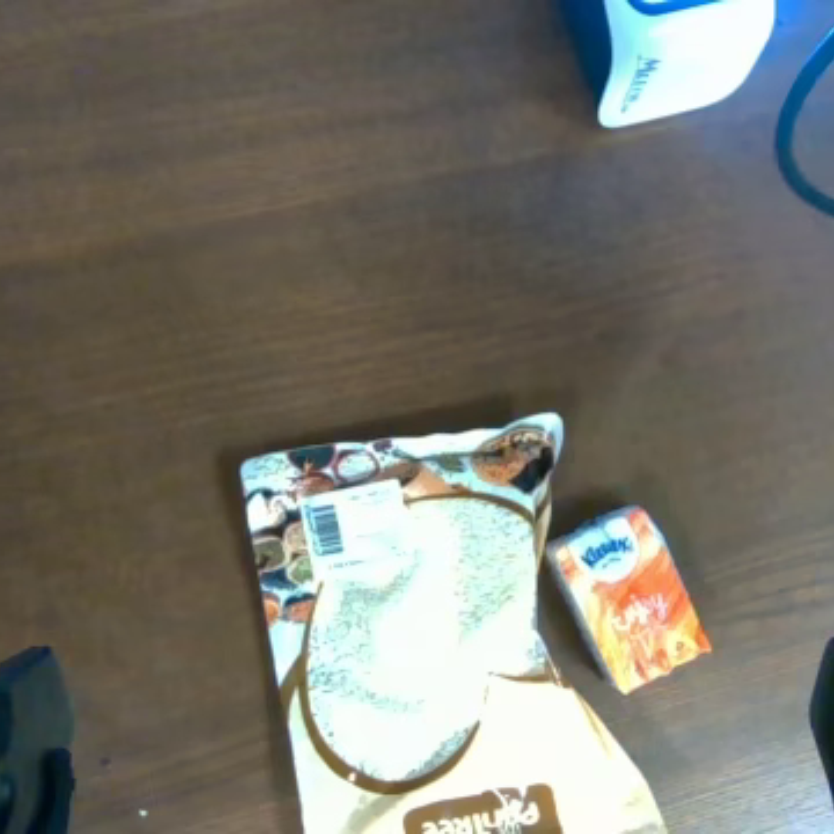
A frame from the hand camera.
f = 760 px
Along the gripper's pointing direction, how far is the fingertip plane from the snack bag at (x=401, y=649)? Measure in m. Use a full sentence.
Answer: In the gripper's forward direction, the gap from the tips to the snack bag at (x=401, y=649) measures 0.19 m.
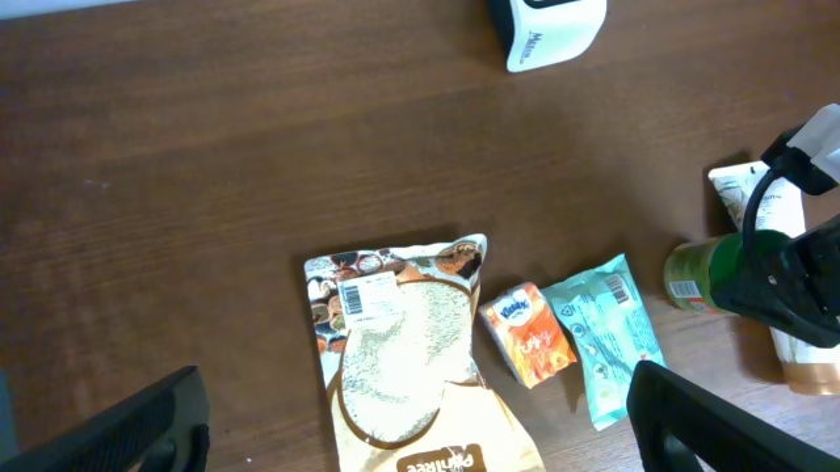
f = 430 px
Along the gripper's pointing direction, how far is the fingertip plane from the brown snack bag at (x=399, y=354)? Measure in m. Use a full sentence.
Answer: In the gripper's forward direction, the gap from the tips to the brown snack bag at (x=399, y=354) measures 0.20 m.
